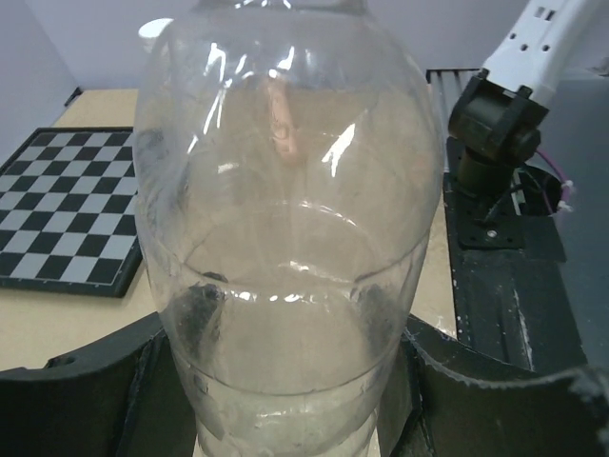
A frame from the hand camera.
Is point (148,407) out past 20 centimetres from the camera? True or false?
false
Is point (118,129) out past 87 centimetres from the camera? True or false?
false
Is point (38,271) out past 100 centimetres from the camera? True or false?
false
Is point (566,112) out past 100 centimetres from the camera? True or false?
false
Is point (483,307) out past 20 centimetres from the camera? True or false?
true
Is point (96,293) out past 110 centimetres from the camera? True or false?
false
